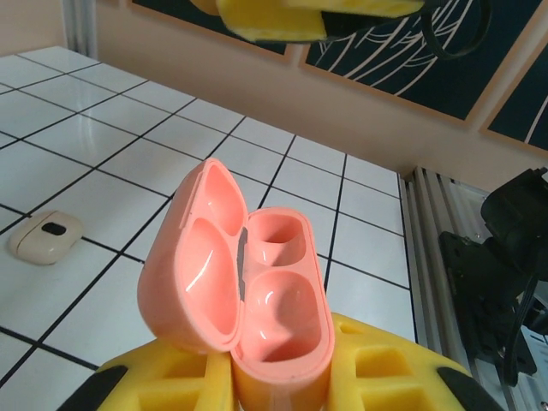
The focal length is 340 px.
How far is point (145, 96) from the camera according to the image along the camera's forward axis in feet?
1.933

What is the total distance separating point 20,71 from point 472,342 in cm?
73.0

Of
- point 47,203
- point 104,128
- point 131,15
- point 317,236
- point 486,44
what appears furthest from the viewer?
point 131,15

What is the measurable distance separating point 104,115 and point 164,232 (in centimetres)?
51.4

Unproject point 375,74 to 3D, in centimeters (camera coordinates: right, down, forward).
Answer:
(18.5, -23.8, 60.5)

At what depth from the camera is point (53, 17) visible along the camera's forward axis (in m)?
0.627

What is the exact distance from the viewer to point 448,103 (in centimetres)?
60.1

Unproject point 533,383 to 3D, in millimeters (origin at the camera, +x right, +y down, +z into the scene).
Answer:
(258, 173, 332)

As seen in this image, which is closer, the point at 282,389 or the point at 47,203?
the point at 282,389

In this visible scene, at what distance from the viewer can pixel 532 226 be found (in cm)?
31.7

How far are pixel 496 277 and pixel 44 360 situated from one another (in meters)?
0.431

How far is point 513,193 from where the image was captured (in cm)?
34.6

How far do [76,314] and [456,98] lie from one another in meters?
0.644

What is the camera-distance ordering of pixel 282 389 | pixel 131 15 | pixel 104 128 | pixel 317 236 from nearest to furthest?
pixel 282 389
pixel 317 236
pixel 104 128
pixel 131 15

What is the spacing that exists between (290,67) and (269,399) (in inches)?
25.37

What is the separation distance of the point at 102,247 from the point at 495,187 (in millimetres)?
693

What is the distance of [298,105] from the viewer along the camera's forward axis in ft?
2.180

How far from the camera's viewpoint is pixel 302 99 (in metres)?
0.657

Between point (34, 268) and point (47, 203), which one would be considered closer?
point (34, 268)

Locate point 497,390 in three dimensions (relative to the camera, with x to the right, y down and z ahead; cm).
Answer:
(21.1, 17.2, 31.5)

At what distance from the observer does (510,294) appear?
372 millimetres

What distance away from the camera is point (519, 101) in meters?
0.572

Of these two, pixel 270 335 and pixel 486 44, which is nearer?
pixel 270 335
